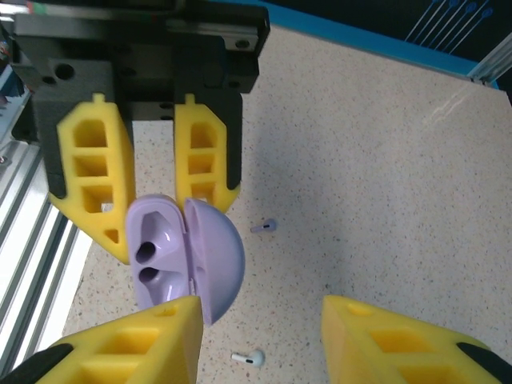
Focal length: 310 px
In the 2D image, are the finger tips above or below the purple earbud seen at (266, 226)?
below
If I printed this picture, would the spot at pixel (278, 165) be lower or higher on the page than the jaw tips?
higher
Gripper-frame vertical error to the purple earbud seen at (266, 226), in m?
down 0.136
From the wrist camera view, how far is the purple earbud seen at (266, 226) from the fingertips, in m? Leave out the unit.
0.298
